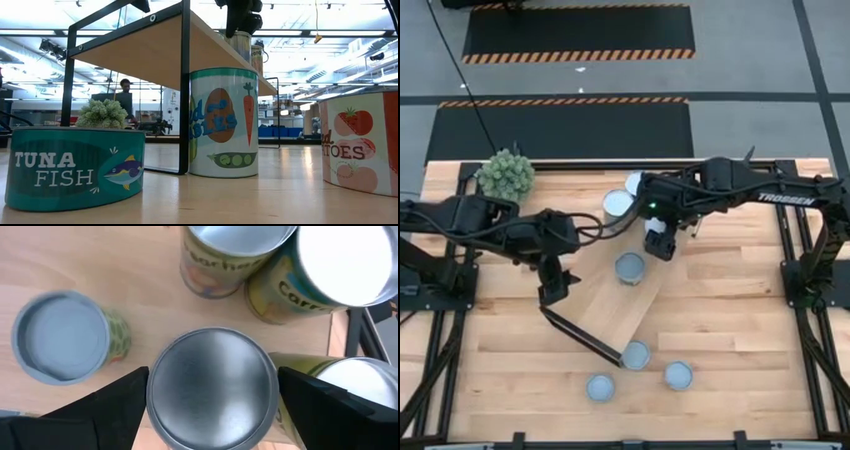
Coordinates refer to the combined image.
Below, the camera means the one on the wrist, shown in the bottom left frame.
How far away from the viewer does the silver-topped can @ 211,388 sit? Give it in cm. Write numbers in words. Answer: ten centimetres
